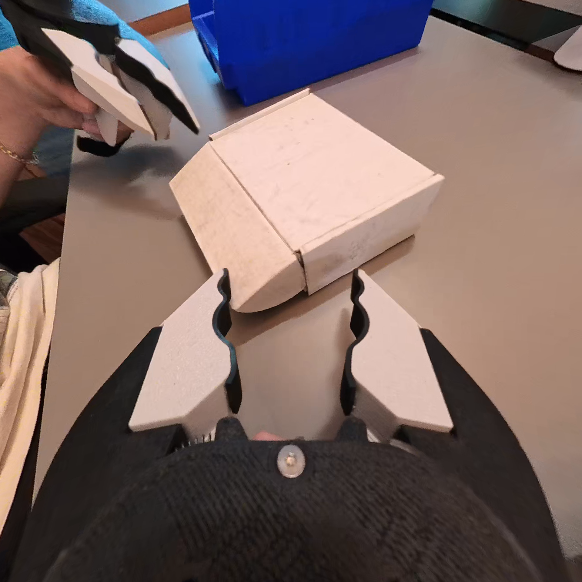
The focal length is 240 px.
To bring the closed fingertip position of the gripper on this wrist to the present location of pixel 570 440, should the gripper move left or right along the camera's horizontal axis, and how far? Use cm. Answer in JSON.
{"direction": "right", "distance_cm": 14.4}

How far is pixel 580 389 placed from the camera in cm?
13.5

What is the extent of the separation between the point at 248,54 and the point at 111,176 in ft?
0.711

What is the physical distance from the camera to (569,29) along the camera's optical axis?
1.023 feet

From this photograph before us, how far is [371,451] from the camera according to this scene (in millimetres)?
51

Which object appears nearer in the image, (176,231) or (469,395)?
(469,395)

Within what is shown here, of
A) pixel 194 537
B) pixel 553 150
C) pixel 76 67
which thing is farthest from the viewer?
pixel 553 150

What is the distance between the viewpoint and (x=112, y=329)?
195 millimetres

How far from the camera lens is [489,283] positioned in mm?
171

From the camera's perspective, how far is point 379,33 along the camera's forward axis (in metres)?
0.313

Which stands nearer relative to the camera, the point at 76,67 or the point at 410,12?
the point at 76,67

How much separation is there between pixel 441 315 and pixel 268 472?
16.0 cm

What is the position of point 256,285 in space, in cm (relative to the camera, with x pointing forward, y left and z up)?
(14.6, 2.1, 0.3)

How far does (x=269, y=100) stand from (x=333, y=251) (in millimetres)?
302

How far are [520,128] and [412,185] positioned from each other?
19.7 cm

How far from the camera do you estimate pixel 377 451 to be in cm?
5.1

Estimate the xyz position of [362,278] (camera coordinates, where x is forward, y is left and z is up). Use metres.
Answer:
(0.120, -0.035, 0.006)

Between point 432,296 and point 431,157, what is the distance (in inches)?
6.02

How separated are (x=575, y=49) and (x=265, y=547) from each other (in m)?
0.521

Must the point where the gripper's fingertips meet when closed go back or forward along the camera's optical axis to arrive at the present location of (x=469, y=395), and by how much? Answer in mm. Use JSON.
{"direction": "back", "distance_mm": 86}

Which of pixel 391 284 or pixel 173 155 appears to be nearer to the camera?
pixel 391 284

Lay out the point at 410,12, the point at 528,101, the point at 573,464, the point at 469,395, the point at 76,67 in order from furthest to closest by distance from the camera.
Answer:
the point at 410,12 > the point at 528,101 > the point at 76,67 > the point at 573,464 > the point at 469,395

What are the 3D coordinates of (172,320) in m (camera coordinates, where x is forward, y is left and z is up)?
(0.092, 0.045, -0.011)

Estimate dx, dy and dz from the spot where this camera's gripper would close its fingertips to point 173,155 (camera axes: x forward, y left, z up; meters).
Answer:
(0.148, 0.145, 0.153)

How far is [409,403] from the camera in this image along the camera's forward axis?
2.54 inches

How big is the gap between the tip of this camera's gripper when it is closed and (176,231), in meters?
0.147

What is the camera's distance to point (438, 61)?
0.320m
